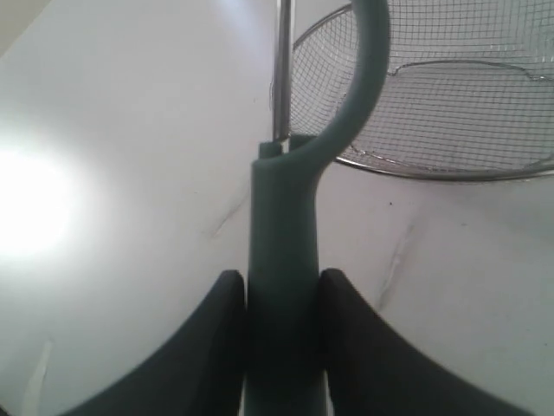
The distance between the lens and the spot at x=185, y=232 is 0.451 m.
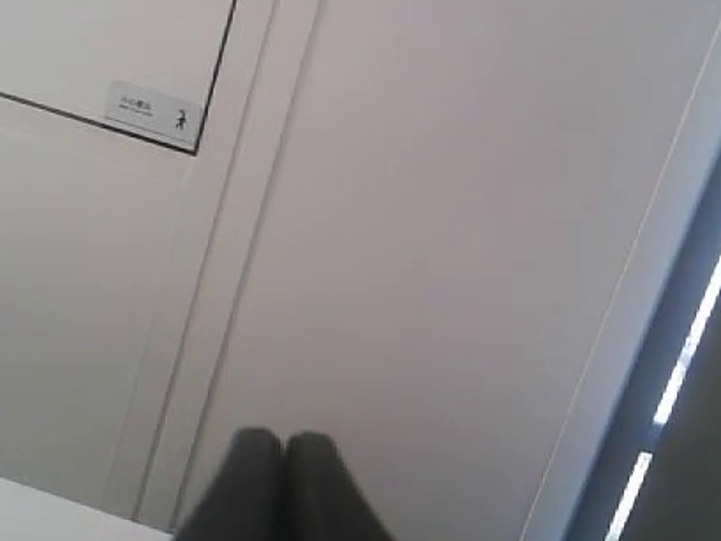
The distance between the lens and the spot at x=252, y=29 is 1.173 m.
